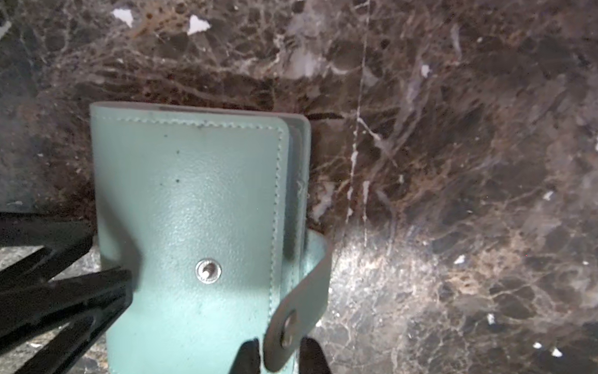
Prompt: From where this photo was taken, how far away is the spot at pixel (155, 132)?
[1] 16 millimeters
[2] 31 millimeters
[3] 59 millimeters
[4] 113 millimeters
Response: [4]

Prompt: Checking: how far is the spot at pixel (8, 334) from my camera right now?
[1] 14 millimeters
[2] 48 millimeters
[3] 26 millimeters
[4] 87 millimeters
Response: [4]

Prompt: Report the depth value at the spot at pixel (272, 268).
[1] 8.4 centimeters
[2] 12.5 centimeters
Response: [2]

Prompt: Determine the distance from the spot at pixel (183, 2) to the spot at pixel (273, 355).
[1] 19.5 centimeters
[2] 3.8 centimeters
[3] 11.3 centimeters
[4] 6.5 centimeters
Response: [3]

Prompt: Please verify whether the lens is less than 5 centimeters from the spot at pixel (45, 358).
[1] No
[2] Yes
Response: [1]

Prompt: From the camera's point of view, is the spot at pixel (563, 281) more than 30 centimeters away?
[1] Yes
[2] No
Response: [2]

